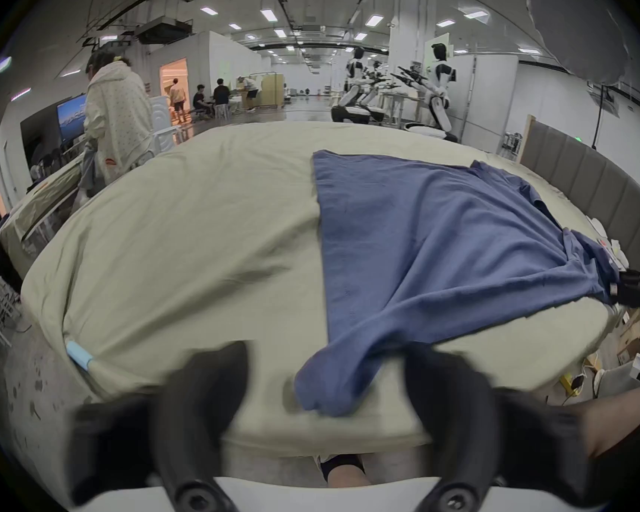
Q: How far away from the viewer does the shirt located at (431,233) sit?
A: About 227mm.
Q: Estimate the distance that separates the spot at (375,250) and the shirt located at (431,233).
A: About 82mm.
Q: quick q: the spot at (375,250) under 89mm from the cam?
A: No.
Q: is the spot at (267,304) closer than 400mm to the camera
A: Yes.
